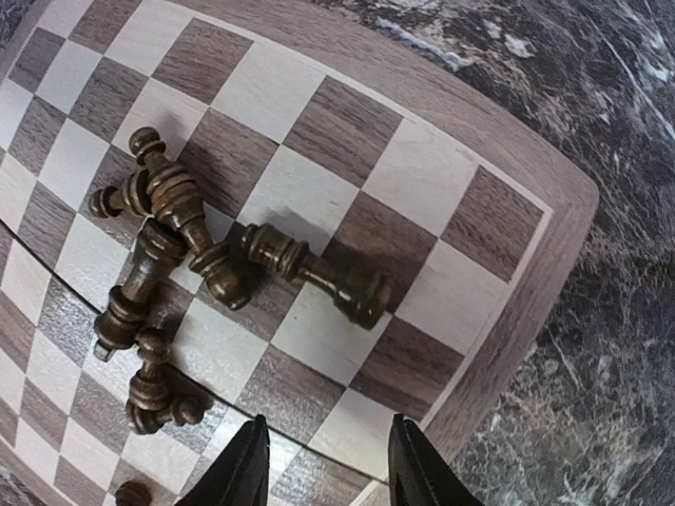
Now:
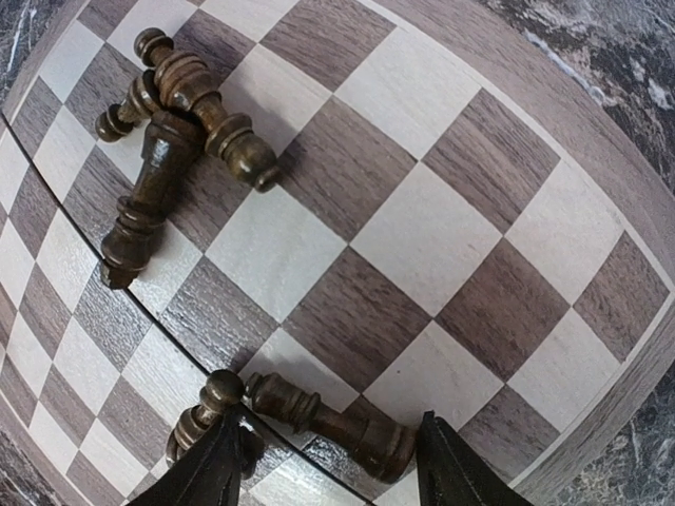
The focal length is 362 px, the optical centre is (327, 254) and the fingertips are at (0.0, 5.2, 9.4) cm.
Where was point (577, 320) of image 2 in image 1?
[448, 250]
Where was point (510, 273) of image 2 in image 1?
[373, 219]
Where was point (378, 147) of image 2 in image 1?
[247, 140]
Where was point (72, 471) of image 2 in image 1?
[58, 479]
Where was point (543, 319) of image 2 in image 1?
[414, 253]
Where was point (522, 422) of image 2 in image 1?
[421, 348]
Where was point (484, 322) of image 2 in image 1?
[358, 263]
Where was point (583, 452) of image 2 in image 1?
[497, 372]
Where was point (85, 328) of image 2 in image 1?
[49, 336]
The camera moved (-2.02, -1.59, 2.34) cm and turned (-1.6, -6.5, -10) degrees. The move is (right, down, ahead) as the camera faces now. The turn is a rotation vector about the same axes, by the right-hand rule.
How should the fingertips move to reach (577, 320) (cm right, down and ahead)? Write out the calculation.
In image 1: (448, 250)
Lens distortion: too large to triangulate
Depth ≈ 8.8 cm
Right of the camera ≈ 7.3 cm
Down from the camera ≈ 2.0 cm
From the fingertips = (right, down, depth) − fingertips = (7.3, 2.0, 8.8) − (0.0, 5.2, 9.4) = (7.3, -3.2, -0.6) cm
Would closing now pinch that exact spot? no
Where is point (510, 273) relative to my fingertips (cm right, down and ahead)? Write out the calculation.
In image 1: (373, 219)
Lens distortion: too large to triangulate
Depth ≈ 9.0 cm
Right of the camera ≈ 5.0 cm
Down from the camera ≈ 0.5 cm
From the fingertips = (right, down, depth) − fingertips = (5.0, 0.5, 9.0) − (0.0, 5.2, 9.4) = (5.0, -4.7, -0.4) cm
Would closing now pinch that exact spot? no
